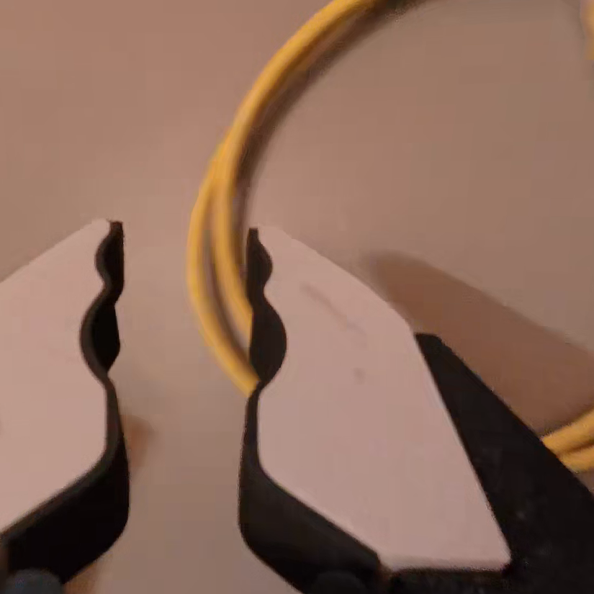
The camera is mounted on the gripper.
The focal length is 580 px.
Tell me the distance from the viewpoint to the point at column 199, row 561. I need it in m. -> 0.223 m
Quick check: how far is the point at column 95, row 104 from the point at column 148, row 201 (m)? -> 0.049 m
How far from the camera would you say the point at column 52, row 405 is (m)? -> 0.075 m
